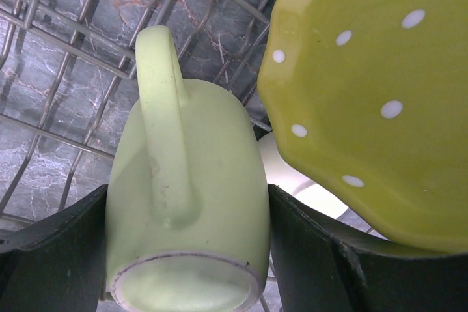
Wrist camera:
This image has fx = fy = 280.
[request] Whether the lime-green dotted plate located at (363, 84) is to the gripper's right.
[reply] Yes
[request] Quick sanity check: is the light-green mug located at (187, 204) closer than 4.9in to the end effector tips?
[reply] Yes
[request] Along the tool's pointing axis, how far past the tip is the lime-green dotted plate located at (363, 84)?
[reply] 11mm
